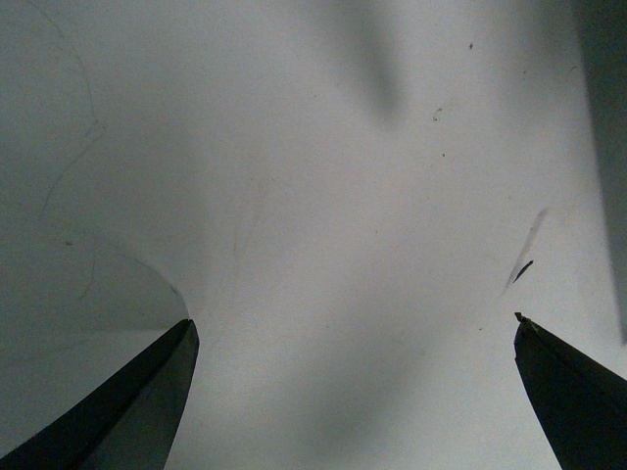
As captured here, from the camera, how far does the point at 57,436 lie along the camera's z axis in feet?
0.20

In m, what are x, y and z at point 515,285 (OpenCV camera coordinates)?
(0.098, 0.022, 0.188)

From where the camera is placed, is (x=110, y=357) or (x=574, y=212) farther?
(x=574, y=212)

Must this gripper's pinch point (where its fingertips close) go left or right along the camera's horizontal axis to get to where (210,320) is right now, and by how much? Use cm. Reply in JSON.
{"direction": "left", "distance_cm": 3.7}

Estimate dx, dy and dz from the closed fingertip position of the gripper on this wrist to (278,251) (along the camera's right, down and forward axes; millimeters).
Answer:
(-19, -18, 10)

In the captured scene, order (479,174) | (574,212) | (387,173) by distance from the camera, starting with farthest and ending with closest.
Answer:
1. (574,212)
2. (479,174)
3. (387,173)

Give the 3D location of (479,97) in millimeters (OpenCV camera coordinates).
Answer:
(57, -49, 133)

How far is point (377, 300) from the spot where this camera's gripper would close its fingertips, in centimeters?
4.1

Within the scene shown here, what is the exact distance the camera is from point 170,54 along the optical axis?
0.270 ft

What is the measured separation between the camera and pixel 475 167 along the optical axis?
14.4 centimetres

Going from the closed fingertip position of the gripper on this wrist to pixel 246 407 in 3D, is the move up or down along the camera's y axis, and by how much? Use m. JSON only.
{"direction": "down", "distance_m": 0.032}

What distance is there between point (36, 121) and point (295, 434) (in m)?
0.12

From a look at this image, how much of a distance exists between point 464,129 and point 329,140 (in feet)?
0.18

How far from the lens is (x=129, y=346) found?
0.10 metres

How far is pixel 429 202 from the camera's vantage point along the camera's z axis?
0.14 metres

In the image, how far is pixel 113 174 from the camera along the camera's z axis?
0.277 feet

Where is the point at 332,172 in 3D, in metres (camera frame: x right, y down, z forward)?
(0.006, -0.020, 0.113)

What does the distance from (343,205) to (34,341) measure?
0.09 meters

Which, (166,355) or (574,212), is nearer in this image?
(166,355)

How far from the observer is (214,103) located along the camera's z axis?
3.55 inches

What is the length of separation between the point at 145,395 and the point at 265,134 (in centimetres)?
6.5

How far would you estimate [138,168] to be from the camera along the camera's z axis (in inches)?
3.40

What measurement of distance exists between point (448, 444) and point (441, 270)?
11.0cm

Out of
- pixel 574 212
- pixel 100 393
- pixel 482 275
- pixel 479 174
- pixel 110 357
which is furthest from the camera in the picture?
pixel 574 212

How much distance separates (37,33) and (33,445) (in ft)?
0.23

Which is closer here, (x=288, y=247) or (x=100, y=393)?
(x=100, y=393)

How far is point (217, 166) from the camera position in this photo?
3.75 inches
